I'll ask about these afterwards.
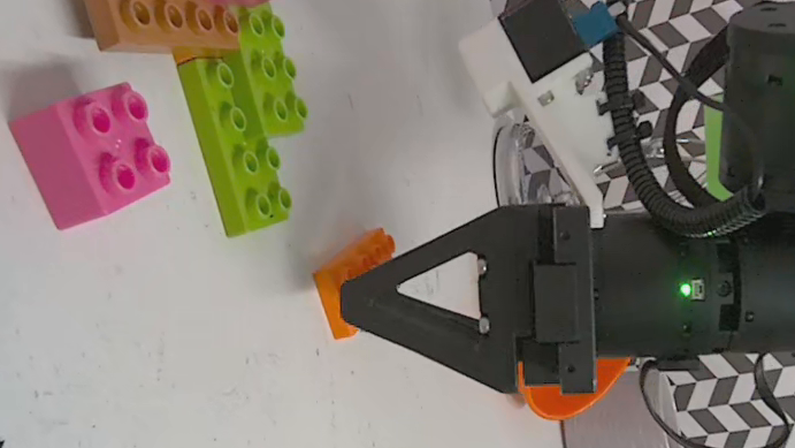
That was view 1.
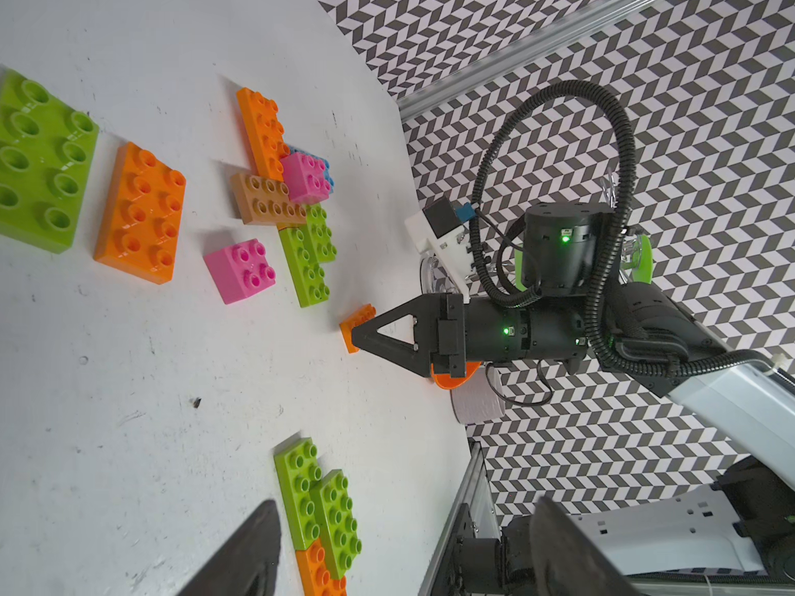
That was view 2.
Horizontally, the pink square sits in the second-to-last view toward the left.
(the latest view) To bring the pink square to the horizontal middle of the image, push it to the right.
